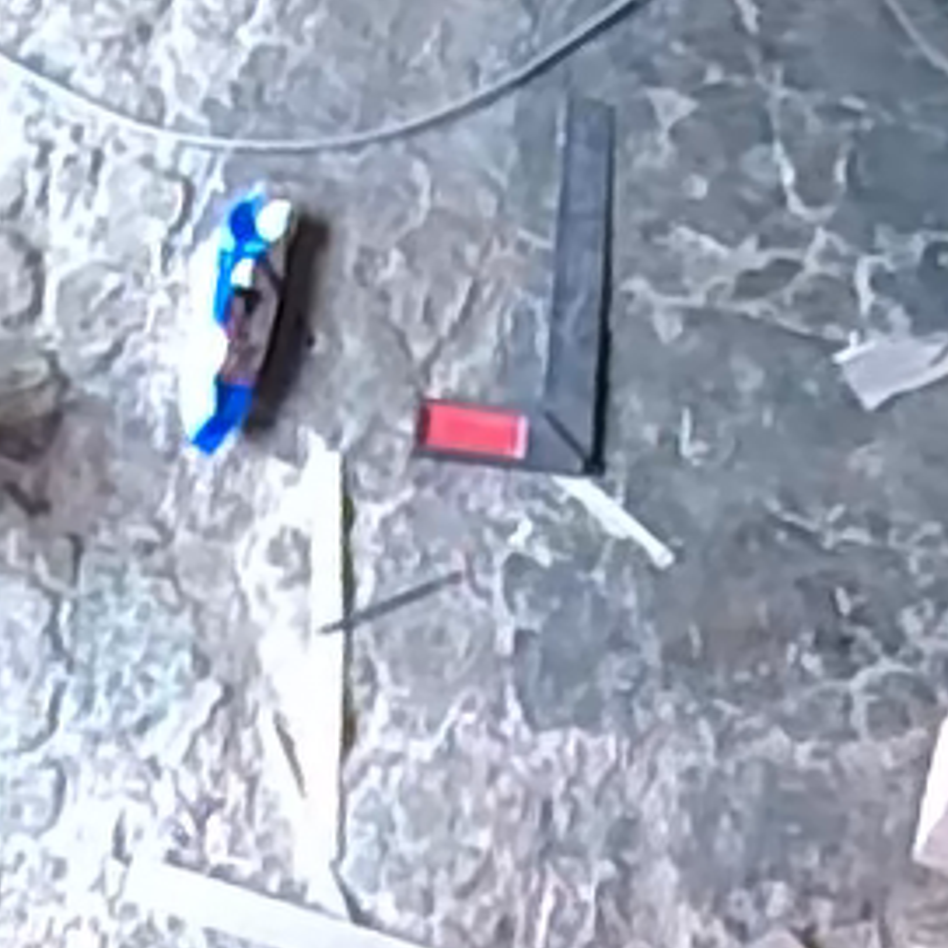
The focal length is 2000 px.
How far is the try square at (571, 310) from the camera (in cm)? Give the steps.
Opposite edges: (576, 99), (522, 474)
Actual span ≈ 27.2 cm
Apparent span = √((576 - 522)² + (474 - 99)²) = 379 px
Distance = focal length × actual span / apparent span = 2000 × 27.2 / 379 = 143.5 cm
